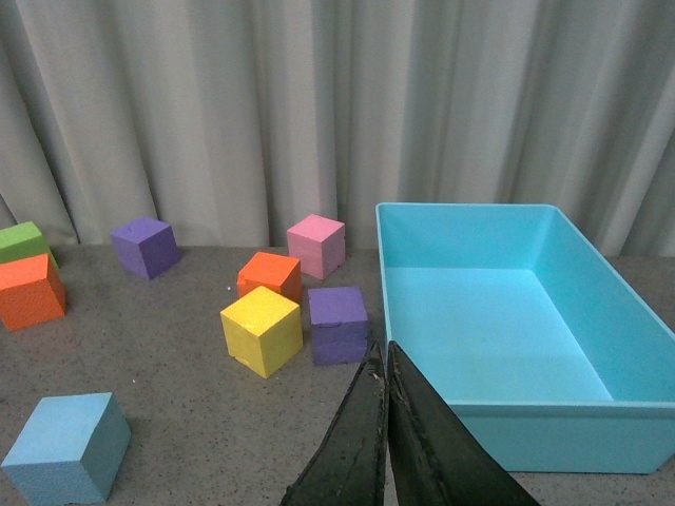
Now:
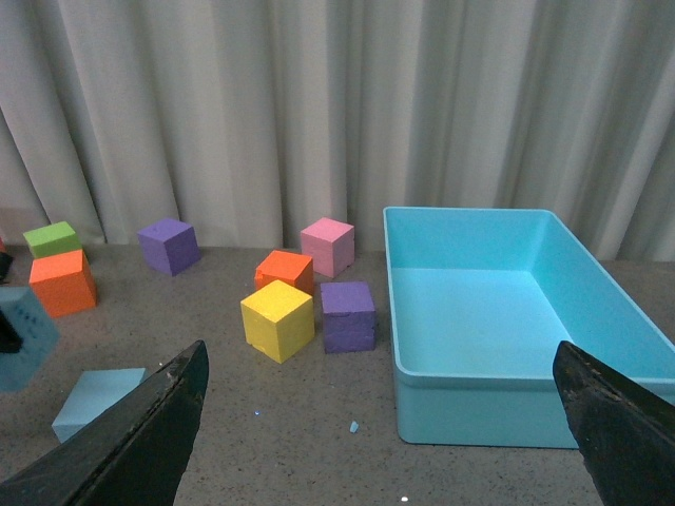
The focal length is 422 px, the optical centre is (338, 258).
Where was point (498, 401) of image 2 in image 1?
[506, 427]
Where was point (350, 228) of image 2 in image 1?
[341, 226]
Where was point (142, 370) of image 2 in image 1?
[109, 394]
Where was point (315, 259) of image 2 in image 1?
[303, 261]
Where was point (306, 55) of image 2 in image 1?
[289, 38]
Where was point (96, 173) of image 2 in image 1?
[64, 169]
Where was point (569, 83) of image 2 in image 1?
[574, 68]
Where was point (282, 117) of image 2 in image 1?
[265, 106]
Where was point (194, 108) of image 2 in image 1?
[169, 97]
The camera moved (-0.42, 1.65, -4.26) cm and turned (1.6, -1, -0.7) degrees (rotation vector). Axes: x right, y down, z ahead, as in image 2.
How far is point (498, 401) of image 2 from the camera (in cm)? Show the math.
Match in image 1: (506, 427)
Lens distortion: small
Without the rotation = (506, 427) rotated by (-1.6, 1, 0.7) degrees = (514, 444)
Disparity in y = 444 − 401 = 43 px
Pixels from centre = 444 − 258 = 186 px
Depth = (focal length × move down − pixels from centre × move ahead) ÷ disparity = (422 × 1.65 − 186 × (-4.26)) ÷ 43 = (696.3 − (-792.36)) ÷ 43 = 1488.66 ÷ 43 = 34.6 cm
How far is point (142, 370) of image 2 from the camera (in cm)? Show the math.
Match in image 1: (109, 394)
Lens distortion: small
Without the rotation = (109, 394) rotated by (-1.6, 1, 0.7) degrees = (115, 403)
Disparity in y = 403 − 370 = 33 px
Pixels from centre = 403 − 258 = 145 px
Depth = (focal length × move down − pixels from centre × move ahead) ÷ disparity = (422 × 1.65 − 145 × (-4.26)) ÷ 33 = (696.3 − (-617.7)) ÷ 33 = 1314 ÷ 33 = 39.8 cm
